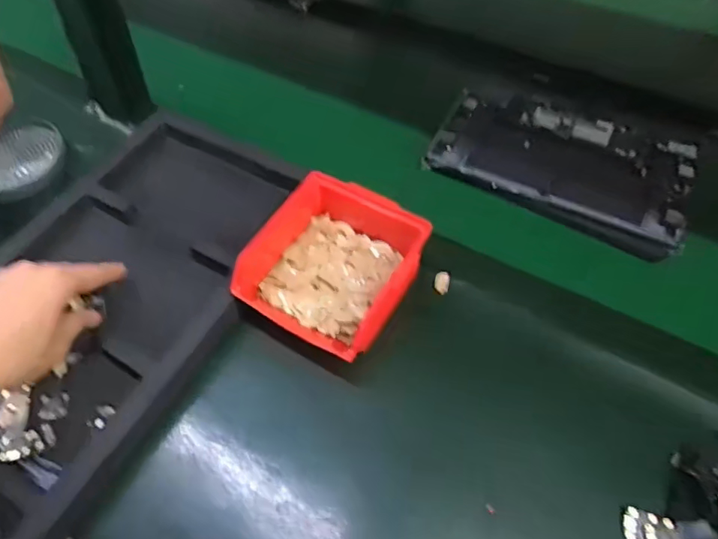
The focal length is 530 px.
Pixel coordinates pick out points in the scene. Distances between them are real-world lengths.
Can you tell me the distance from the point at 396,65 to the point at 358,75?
2.98 inches

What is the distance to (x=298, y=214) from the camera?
483 mm

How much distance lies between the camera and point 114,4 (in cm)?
51.6

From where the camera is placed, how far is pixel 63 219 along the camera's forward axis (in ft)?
1.614

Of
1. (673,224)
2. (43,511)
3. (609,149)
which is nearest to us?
(43,511)

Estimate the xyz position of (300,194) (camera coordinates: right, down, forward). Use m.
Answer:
(-0.053, -0.066, 0.468)

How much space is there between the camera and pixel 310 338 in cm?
43.8

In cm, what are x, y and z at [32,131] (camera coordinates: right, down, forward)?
(-37.0, -15.6, 57.4)

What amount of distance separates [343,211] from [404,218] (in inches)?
2.55

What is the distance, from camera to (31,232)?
1.557 ft

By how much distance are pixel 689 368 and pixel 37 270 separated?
50.9 cm

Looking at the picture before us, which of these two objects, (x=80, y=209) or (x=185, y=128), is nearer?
(x=80, y=209)

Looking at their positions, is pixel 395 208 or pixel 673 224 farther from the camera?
pixel 673 224

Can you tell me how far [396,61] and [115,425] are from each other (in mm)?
703

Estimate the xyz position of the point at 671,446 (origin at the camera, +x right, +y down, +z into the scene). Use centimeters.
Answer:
(21.7, 12.4, 38.8)

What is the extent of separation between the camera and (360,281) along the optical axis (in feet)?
1.543

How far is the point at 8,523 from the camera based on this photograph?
0.350 metres

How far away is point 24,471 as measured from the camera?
0.368 metres

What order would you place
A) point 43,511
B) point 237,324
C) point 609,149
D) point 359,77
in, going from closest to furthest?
1. point 43,511
2. point 237,324
3. point 609,149
4. point 359,77

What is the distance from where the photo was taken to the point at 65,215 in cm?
49.3

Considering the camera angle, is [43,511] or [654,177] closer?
[43,511]

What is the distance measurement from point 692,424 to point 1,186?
0.644 m

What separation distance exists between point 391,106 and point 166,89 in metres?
0.359
